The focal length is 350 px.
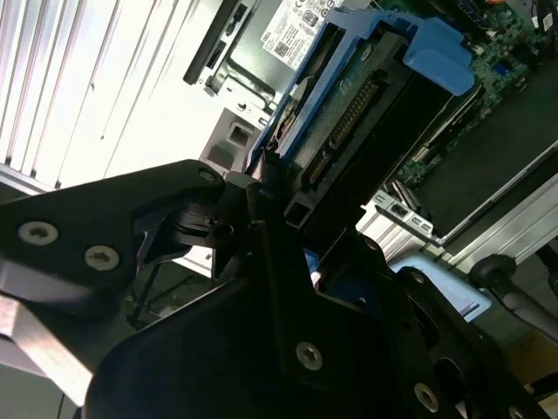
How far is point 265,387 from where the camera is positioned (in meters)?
0.06

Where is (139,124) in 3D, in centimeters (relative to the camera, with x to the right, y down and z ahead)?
(-20.5, -12.5, 51.5)

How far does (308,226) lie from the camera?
0.12m

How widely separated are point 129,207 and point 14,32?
1.754 feet

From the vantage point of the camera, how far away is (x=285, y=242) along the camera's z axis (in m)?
0.09

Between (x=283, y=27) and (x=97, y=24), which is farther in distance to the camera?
(x=97, y=24)

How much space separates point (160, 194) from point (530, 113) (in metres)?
0.46

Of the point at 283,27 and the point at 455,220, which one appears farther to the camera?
the point at 455,220

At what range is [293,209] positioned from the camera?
4.87 inches

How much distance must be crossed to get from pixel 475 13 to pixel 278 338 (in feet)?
1.59

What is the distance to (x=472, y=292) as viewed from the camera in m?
0.64

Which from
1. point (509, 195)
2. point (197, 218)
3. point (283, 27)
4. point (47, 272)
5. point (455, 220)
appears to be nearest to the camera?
point (47, 272)

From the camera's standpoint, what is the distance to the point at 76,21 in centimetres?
44.2

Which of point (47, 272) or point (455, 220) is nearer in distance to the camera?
point (47, 272)

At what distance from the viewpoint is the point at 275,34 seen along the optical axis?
30.2cm

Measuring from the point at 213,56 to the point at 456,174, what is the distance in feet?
1.14

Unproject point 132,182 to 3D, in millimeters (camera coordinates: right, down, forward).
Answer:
(-38, -7, 90)

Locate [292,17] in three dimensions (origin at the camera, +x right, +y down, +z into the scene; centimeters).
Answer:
(1.3, -16.3, 29.5)

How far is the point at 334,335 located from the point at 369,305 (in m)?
0.02

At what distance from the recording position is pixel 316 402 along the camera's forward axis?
62 mm

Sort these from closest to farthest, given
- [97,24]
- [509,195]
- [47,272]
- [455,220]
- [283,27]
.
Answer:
1. [47,272]
2. [283,27]
3. [509,195]
4. [455,220]
5. [97,24]

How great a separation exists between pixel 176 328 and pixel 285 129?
12.9 cm

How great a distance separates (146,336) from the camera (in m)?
0.06
